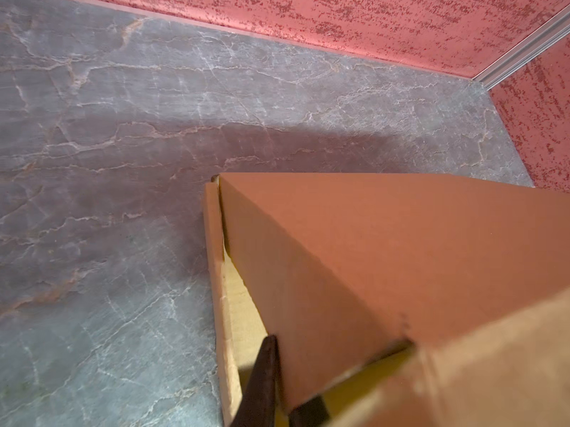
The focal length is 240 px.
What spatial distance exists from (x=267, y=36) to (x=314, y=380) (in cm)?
36.2

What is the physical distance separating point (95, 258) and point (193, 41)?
9.13 inches

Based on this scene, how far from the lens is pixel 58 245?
16.6 cm

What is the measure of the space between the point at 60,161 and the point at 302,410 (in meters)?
0.228

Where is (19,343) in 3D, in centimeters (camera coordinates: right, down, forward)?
(-16.2, 7.4, 14.4)

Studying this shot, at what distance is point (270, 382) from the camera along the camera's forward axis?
7.2cm

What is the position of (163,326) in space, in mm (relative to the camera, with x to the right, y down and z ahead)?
(-90, 77, 176)

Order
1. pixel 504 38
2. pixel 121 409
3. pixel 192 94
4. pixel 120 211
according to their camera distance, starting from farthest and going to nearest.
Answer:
pixel 504 38 > pixel 192 94 > pixel 120 211 > pixel 121 409

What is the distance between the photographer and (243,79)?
276 mm

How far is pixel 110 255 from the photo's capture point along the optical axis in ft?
0.577

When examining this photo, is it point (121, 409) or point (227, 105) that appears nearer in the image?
point (121, 409)

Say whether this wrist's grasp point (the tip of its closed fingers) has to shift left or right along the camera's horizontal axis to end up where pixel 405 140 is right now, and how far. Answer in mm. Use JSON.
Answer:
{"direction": "right", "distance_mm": 183}

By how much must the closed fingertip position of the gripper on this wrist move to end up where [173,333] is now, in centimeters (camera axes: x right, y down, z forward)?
(-8.1, 3.3, 8.2)

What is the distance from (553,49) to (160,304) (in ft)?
2.632

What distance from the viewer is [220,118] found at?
0.248 meters

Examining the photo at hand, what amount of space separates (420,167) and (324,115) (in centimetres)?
16.8

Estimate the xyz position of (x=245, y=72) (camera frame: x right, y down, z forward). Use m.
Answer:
(-0.047, -0.156, 0.281)

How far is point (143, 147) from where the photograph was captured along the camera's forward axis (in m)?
0.208

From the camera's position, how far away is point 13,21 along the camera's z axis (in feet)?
0.647

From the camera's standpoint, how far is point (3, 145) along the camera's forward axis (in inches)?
6.69

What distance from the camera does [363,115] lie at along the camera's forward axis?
34.3cm

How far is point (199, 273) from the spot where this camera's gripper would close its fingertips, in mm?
122

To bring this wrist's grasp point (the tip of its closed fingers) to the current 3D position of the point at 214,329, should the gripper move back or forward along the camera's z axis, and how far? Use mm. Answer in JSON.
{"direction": "forward", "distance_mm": 93}

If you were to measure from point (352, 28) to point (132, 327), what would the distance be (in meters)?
0.445

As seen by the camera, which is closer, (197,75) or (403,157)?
(197,75)

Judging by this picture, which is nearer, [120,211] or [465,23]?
[120,211]

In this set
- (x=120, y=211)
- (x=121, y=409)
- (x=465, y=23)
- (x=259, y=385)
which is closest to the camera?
(x=259, y=385)
